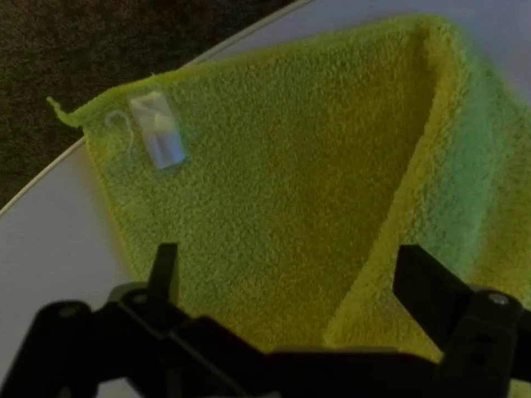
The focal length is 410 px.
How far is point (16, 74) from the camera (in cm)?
105.0
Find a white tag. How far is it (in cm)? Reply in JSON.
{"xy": [157, 130], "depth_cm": 20.8}
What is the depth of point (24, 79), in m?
1.05
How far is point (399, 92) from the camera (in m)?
0.18
